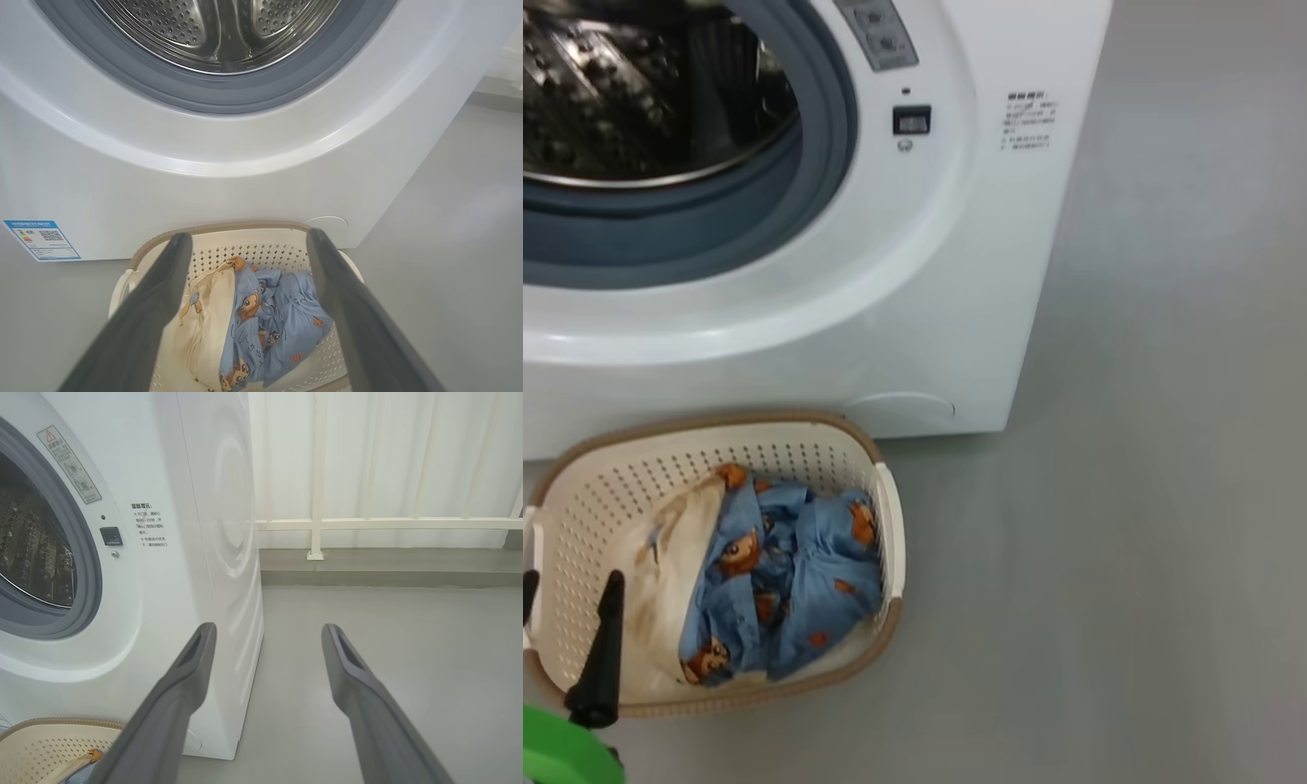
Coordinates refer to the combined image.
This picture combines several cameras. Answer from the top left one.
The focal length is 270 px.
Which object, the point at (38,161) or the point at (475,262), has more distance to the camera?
The point at (475,262).
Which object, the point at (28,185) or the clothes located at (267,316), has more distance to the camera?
The clothes located at (267,316).
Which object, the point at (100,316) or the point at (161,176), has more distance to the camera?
The point at (100,316).
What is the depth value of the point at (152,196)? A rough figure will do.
Looks like 36 cm.
